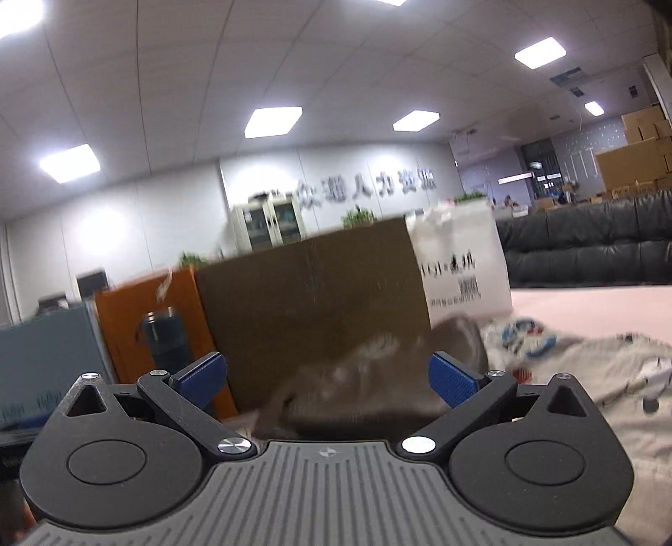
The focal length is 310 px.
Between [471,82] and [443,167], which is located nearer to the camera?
[471,82]

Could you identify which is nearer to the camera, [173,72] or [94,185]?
[173,72]

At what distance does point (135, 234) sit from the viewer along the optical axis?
10.884 ft

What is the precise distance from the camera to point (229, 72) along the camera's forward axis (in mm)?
2047

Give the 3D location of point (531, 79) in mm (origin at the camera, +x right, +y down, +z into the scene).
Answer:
(2530, -2524, 2704)

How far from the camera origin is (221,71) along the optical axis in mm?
2004

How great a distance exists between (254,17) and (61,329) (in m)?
2.12

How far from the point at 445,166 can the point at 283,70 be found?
12.431ft

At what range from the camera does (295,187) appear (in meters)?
4.14

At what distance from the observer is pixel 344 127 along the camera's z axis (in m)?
3.82

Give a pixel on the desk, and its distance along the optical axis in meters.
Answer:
[588, 300], 0.519 meters

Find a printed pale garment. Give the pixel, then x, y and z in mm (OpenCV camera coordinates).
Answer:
(588, 377), at (292, 110, 250)

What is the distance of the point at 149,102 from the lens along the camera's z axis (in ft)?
6.62

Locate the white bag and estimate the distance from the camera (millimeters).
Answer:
(461, 269), 661 millimeters

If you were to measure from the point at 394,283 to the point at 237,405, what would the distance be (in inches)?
14.70

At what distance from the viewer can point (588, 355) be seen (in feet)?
0.90

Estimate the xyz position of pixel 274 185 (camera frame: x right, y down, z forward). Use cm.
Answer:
(-73.6, -126.9, 404.4)

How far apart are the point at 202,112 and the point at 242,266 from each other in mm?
2775

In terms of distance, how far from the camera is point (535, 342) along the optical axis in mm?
391

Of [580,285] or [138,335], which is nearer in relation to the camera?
[138,335]
